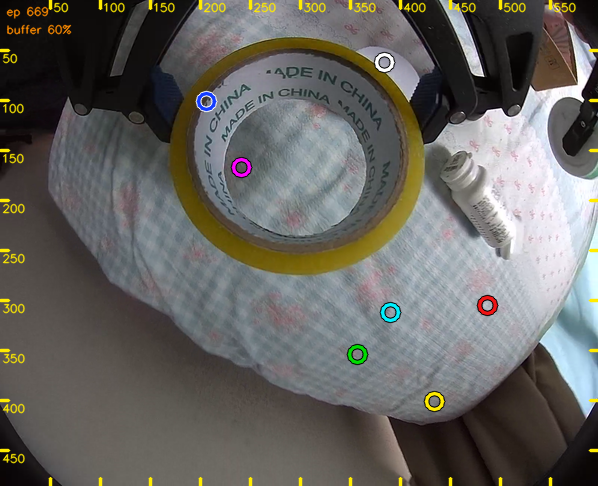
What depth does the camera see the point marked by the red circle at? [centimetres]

Somewhere near 24.9 cm.

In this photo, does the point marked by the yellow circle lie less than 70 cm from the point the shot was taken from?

yes

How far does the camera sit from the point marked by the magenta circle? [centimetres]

Approximately 21.4 cm.

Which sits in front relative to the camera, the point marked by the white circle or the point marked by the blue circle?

Pretty sure it's the point marked by the blue circle.

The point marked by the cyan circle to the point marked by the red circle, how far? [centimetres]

Straight line: 18.2 cm.

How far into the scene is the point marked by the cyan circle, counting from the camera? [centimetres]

24.8 cm.

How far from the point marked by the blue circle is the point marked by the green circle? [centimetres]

Best guess: 31.3 cm.

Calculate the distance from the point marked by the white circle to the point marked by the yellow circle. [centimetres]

I get 56.5 cm.

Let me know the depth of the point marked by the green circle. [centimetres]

That's 26.7 cm.

